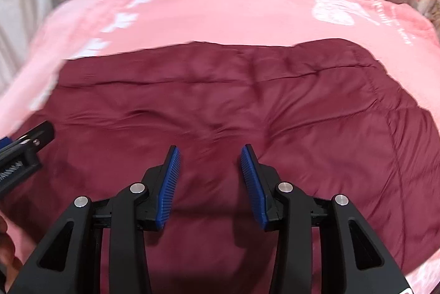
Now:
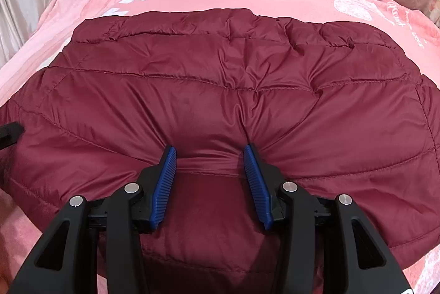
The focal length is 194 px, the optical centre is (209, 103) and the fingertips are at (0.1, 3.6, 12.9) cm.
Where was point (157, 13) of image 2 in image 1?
[127, 53]
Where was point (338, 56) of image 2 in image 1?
[300, 91]
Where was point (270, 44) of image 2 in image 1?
[228, 86]
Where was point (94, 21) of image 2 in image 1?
[74, 63]
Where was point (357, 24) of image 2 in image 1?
[329, 42]
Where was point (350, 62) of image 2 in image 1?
[310, 99]
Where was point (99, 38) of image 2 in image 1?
[76, 82]
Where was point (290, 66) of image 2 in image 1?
[246, 111]
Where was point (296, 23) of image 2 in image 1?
[260, 53]
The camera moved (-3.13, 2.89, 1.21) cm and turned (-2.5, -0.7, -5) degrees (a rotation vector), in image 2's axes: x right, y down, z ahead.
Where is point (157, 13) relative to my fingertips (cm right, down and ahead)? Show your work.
Same point in image 1: (127, 53)
Lens distortion: too large to triangulate
Estimated depth ≈ 22.4 cm
Right of the camera ≈ -6.8 cm
Down from the camera ≈ -11.6 cm
Offset = (right, down, depth) − fingertips = (-6.8, -11.6, 22.4) − (0.1, 3.6, 12.9) = (-6.9, -15.2, 9.5) cm
Between the fingers? no
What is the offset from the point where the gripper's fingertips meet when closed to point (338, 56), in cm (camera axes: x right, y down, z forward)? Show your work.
Same point in image 1: (300, 91)
Lens distortion: too large to triangulate
Estimated depth ≈ 14.3 cm
Right of the camera ≈ 11.6 cm
Down from the camera ≈ -4.2 cm
Offset = (right, down, depth) − fingertips = (11.6, -4.2, 14.3) − (0.1, 3.6, 12.9) = (11.5, -7.8, 1.4) cm
Between the fingers? no
